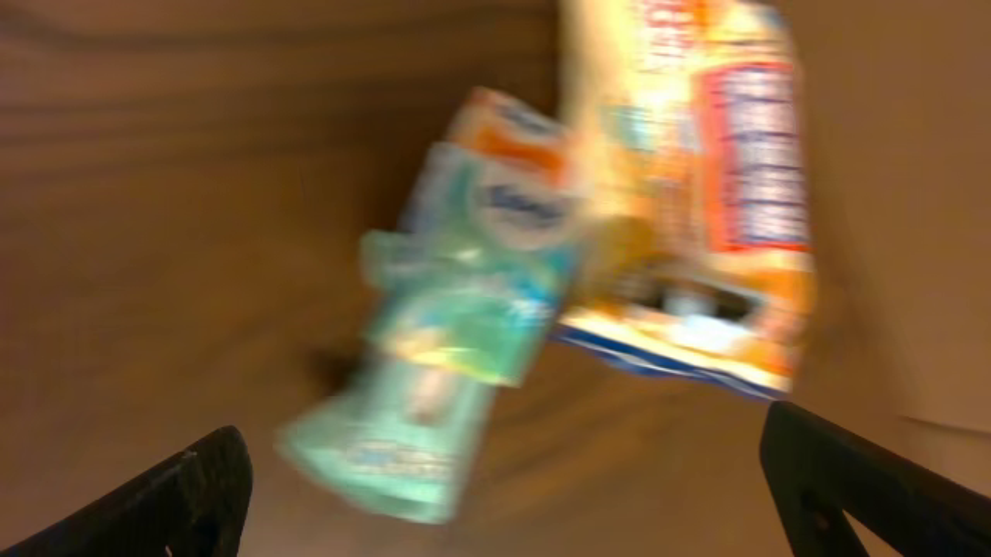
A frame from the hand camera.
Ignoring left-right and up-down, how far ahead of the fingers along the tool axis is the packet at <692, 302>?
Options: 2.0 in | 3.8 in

3.8 in

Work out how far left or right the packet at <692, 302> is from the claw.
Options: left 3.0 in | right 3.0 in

right 3.0 in

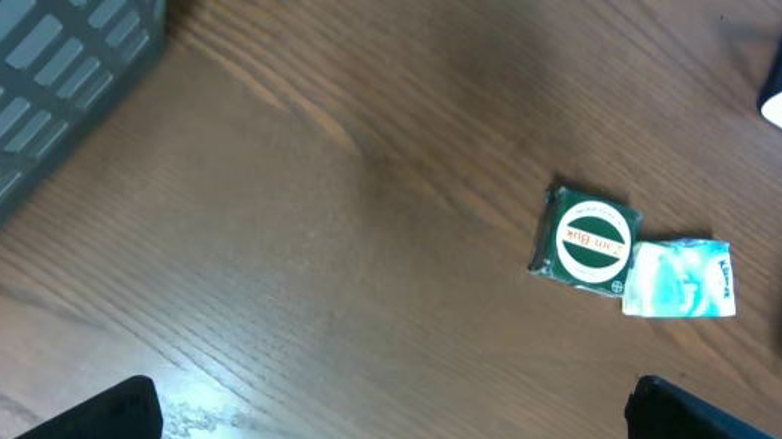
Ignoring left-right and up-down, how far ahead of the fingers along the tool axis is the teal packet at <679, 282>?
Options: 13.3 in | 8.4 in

8.4 in

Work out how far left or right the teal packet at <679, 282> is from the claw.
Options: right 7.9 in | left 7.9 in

right 7.9 in

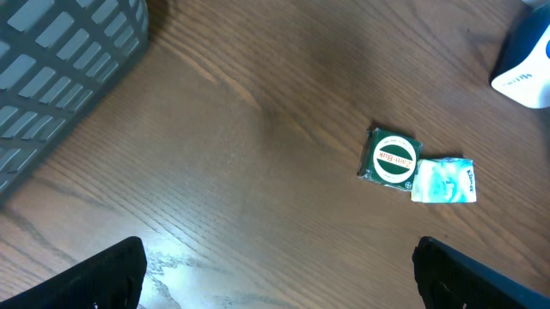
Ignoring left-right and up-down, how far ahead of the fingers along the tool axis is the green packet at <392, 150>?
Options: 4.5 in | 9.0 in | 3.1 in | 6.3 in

9.0 in

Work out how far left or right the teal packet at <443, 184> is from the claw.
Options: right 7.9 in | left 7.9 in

right 7.9 in

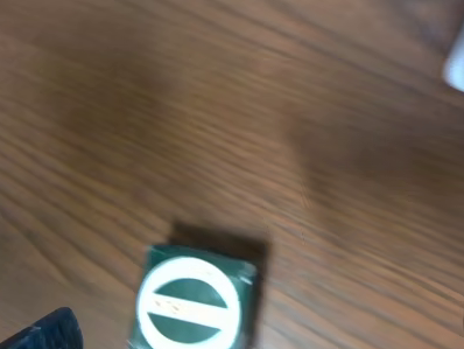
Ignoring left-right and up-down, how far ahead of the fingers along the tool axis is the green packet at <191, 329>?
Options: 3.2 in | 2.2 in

3.2 in

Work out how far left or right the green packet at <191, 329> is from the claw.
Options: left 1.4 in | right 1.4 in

left 1.4 in

